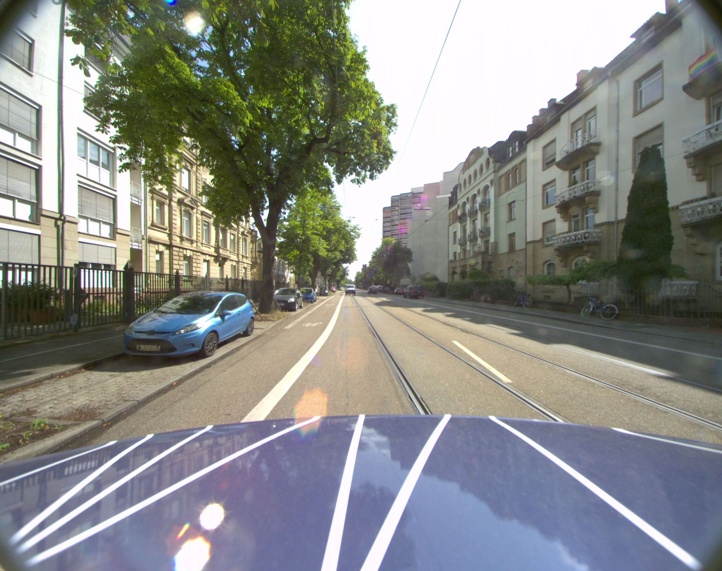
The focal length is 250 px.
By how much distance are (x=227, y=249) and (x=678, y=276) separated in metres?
34.4

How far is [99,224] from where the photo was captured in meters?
14.4

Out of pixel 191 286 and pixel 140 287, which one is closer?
pixel 140 287

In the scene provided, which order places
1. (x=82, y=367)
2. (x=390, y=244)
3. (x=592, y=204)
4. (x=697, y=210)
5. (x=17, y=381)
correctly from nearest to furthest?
(x=17, y=381), (x=82, y=367), (x=697, y=210), (x=592, y=204), (x=390, y=244)

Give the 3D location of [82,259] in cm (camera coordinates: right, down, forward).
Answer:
(-1484, -150, 1344)

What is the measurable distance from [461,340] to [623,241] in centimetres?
1019

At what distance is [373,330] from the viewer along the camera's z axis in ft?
31.4

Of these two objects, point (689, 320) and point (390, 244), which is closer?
point (689, 320)

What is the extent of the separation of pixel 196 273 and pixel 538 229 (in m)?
32.1

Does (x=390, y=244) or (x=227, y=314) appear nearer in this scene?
(x=227, y=314)

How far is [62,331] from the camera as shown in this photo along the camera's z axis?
8.30 m

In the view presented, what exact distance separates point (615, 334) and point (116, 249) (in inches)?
988

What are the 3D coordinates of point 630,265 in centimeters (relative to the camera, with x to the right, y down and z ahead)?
(1167, -100, 1103)

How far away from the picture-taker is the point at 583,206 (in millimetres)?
19031

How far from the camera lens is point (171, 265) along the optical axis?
787 inches

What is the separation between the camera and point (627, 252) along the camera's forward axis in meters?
11.2

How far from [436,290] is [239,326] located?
98.9 feet

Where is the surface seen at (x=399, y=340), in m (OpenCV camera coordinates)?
(1.11, 1.58, 7.65)

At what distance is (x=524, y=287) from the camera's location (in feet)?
84.6

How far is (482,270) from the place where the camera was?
30163 millimetres

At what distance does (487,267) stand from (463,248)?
30.4 feet

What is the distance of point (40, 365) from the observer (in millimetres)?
5042

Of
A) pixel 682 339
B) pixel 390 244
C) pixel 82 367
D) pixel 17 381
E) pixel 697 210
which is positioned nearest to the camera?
pixel 17 381
